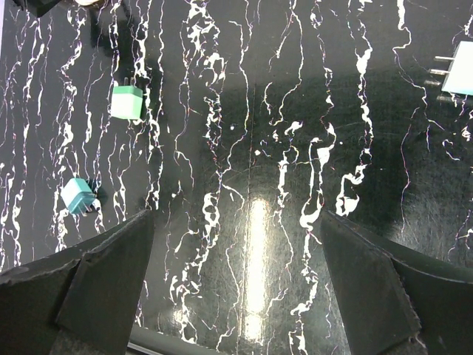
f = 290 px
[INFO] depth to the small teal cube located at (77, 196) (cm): 45.4
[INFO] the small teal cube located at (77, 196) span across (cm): 4.6
